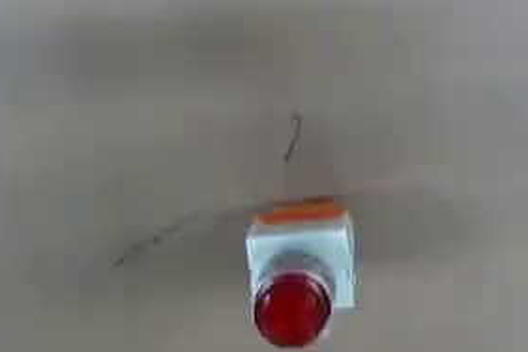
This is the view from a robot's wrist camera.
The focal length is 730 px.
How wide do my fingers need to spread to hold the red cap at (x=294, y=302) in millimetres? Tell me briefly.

I'd say 23 mm.

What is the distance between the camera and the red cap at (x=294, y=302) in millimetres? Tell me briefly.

Around 230 mm.

